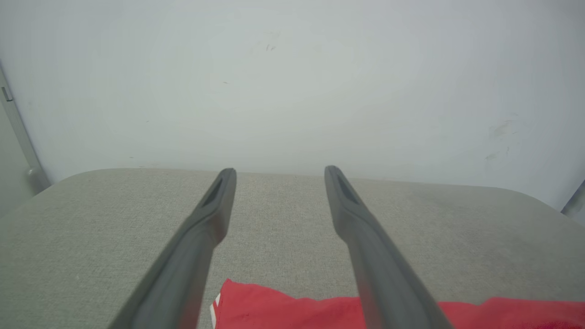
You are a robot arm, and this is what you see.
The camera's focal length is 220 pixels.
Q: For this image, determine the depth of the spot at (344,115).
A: 625mm
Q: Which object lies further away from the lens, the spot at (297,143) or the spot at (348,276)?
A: The spot at (297,143)
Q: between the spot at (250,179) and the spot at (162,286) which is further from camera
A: The spot at (250,179)
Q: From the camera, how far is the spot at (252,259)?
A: 278mm
